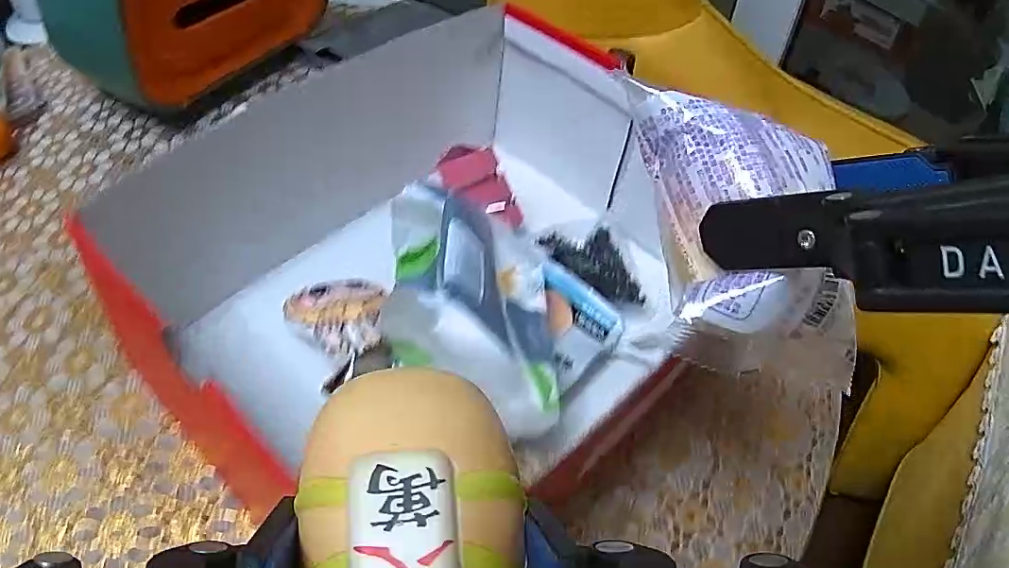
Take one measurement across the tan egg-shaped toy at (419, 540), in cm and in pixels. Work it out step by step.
Real size ≈ 4.0 cm
Edges: (299, 540), (521, 540)
Apparent size = 521 − 299 = 222 px
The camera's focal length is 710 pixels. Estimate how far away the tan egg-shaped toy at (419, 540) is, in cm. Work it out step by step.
Depth = focal length × real size ÷ apparent size = 710 × 4.0 ÷ 222 = 12.8 cm
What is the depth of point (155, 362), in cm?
28.0
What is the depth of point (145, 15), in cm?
39.8
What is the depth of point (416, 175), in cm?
43.7
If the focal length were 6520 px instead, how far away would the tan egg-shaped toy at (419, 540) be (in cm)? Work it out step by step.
Depth = focal length × real size ÷ apparent size = 6520 × 4.0 ÷ 222 = 117.5 cm
